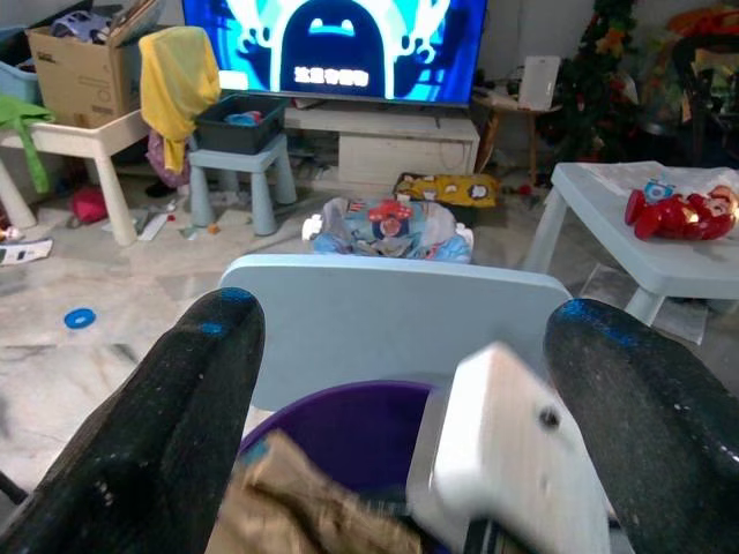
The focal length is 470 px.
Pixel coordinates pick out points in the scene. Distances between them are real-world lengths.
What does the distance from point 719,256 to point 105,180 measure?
1563mm

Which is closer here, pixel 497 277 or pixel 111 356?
pixel 497 277

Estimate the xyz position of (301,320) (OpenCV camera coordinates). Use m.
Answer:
(-0.074, 0.048, 0.482)

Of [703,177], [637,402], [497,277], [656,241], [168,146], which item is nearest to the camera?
[637,402]

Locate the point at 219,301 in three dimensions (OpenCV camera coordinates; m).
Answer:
(-0.030, 0.006, 0.092)

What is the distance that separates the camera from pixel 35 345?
46.45 inches

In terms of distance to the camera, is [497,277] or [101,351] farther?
[101,351]

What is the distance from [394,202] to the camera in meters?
1.462

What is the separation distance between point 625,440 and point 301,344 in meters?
0.439

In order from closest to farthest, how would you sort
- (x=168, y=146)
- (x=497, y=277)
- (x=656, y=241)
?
(x=497, y=277), (x=656, y=241), (x=168, y=146)

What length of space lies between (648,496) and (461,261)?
96.7 centimetres

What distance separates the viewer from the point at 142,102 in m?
1.386

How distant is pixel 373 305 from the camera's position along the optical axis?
469 mm

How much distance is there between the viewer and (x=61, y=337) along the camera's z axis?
1205 mm

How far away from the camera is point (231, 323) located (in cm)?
8.1

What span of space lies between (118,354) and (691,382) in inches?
51.47

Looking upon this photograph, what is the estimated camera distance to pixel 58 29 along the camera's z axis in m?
1.347

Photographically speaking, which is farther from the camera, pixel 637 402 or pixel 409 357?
pixel 409 357

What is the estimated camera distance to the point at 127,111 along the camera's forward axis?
1.447 meters

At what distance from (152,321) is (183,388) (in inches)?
52.51

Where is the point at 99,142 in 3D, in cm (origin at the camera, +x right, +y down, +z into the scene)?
(-79.3, -37.7, 135.3)

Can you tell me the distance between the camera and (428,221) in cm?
139.4

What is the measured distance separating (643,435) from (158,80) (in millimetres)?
1565
